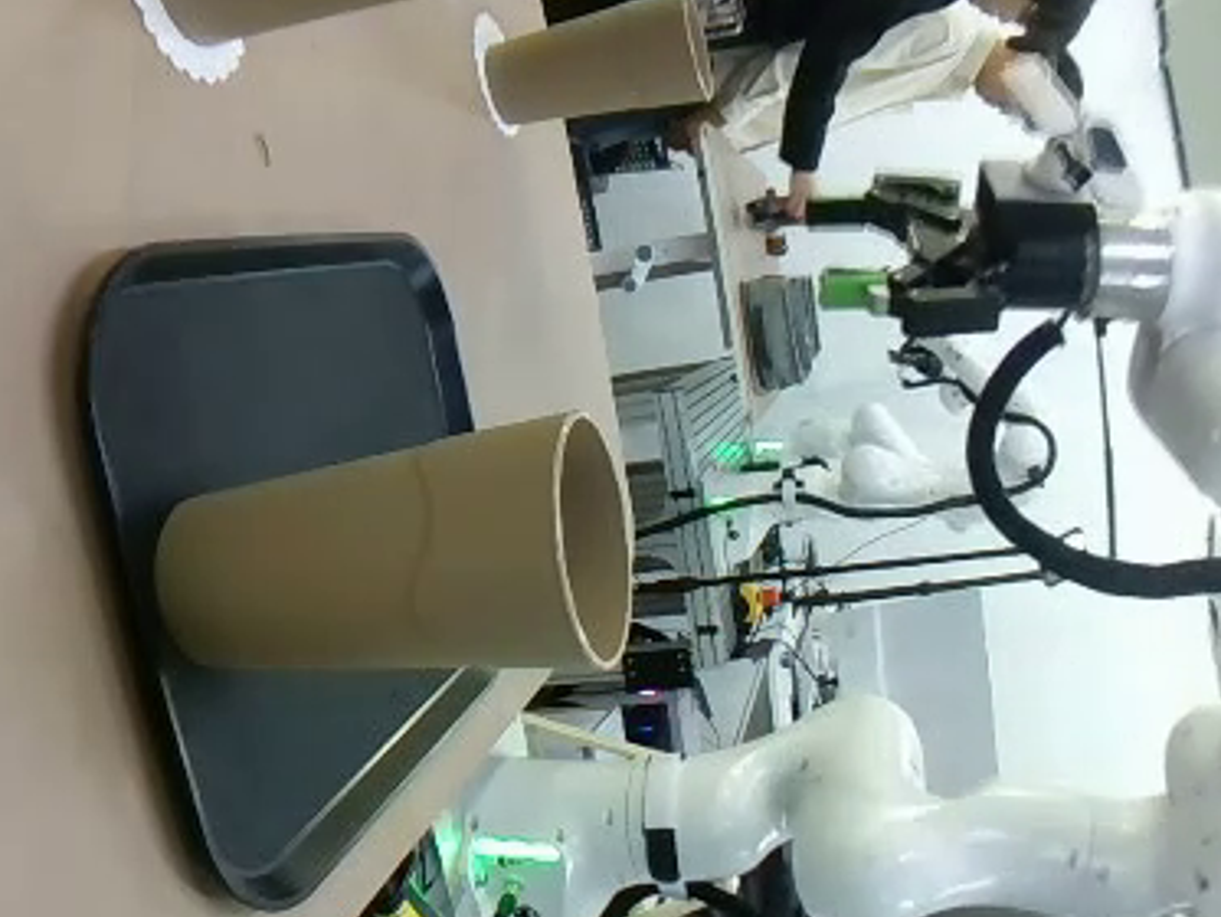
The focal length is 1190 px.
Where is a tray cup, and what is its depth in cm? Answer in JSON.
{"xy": [387, 564], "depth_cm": 37.7}
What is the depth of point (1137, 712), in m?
3.282
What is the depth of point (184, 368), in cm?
44.3
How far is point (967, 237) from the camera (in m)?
0.637
